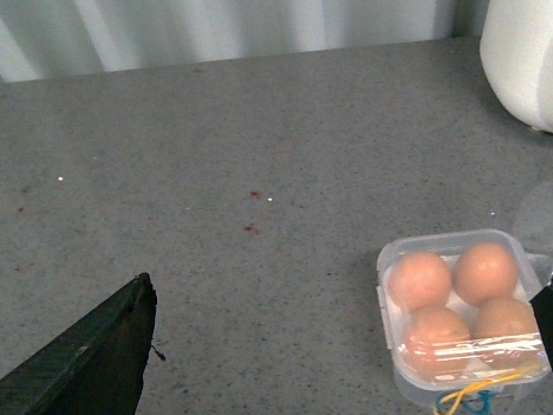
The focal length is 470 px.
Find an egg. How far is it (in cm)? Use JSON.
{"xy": [485, 268], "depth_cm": 31.1}
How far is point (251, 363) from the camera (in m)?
0.340
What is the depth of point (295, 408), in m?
0.314
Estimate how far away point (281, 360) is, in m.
0.340
